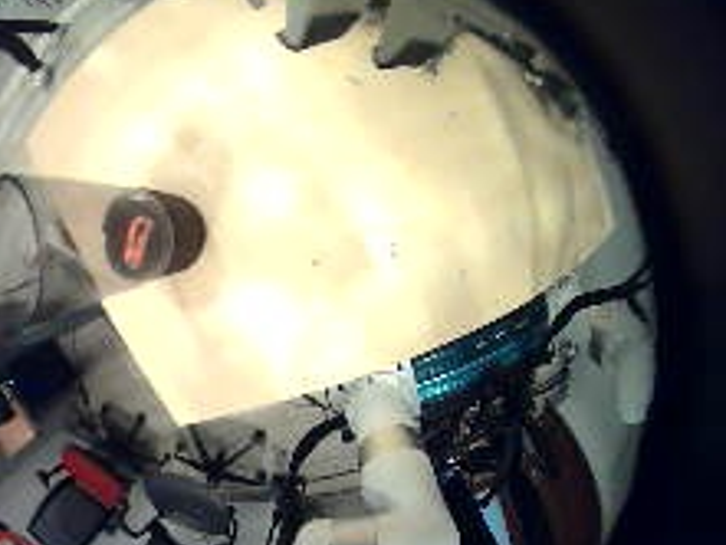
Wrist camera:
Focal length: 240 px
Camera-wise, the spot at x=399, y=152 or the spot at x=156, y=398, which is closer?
the spot at x=399, y=152
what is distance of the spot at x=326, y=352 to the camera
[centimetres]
roughly 36.0 centimetres
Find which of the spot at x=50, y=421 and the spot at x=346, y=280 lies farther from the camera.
the spot at x=50, y=421
